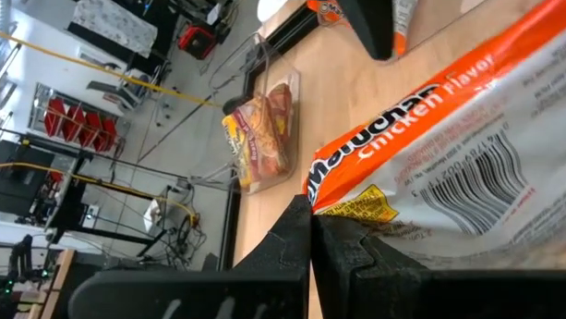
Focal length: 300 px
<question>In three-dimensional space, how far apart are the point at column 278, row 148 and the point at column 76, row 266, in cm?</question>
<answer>It comes to 242 centimeters.</answer>
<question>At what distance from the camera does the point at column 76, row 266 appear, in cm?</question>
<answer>It's about 217 centimeters away.</answer>
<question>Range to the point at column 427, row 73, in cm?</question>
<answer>The camera is 35 centimeters from the point at column 427, row 73.</answer>
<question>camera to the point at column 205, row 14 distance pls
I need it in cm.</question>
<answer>That's 416 centimeters.</answer>
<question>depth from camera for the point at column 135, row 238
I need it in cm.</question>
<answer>About 284 centimeters from the camera.</answer>
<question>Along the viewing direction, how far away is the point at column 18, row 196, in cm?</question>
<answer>228 centimeters.</answer>
